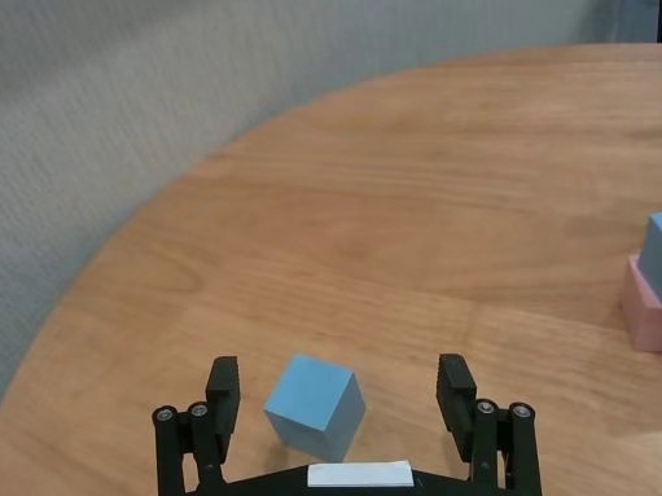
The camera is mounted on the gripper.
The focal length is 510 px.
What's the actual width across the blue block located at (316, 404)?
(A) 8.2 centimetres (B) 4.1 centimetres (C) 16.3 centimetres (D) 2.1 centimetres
(B)
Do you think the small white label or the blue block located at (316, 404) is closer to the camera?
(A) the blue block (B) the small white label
(B)
